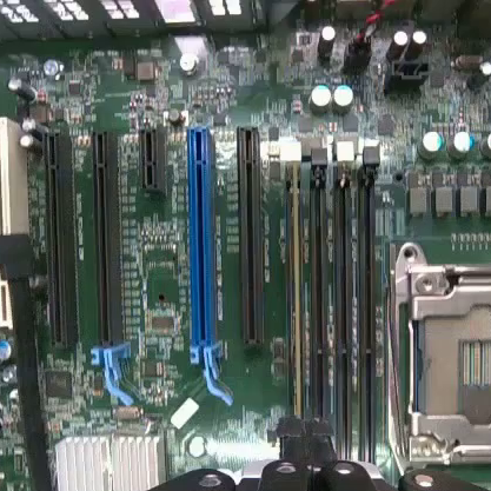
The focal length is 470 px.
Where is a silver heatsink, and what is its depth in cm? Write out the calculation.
Location: (101, 470)
Opposite edges: (57, 482), (162, 477)
Apparent span = √((162 − 57)² + (482 − 477)²) = 105 px
True span ≈ 4.6 cm
Depth = focal length × true span / apparent span = 470 × 4.6 / 105 = 20.6 cm
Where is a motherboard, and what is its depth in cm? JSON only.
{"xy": [317, 218], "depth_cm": 19.7}
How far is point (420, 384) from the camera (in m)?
0.198
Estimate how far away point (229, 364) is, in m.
0.203
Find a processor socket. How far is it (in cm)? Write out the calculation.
Location: (484, 356)
Opposite edges: (479, 266), (481, 463)
Apparent span = √((481 − 479)² + (463 − 266)²) = 197 px
True span ≈ 8.5 cm
Depth = focal length × true span / apparent span = 470 × 8.5 / 197 = 20.3 cm
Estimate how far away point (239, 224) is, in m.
0.198
